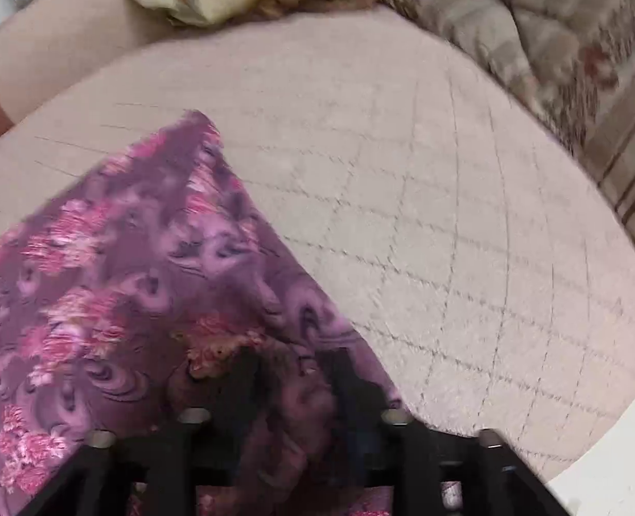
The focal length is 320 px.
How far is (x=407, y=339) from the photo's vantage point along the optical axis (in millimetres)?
156

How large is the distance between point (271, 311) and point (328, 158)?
120 mm

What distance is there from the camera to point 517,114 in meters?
0.235

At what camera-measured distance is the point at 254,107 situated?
249 millimetres

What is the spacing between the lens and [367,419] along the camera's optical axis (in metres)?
0.078

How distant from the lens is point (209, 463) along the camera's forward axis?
5.9 centimetres

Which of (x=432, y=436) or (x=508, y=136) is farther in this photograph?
(x=508, y=136)

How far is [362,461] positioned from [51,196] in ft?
1.112

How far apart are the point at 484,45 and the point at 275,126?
0.260m

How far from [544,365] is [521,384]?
0.021m

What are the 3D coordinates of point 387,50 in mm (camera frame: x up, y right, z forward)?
(226, 80, 287)

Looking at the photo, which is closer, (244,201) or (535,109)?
(244,201)

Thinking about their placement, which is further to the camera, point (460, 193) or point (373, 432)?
point (460, 193)

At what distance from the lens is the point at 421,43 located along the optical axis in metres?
0.295

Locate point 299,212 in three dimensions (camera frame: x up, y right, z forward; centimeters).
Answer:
(2.8, -1.1, 19.4)

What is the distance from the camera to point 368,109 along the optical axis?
237 millimetres

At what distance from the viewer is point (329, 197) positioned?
198 mm
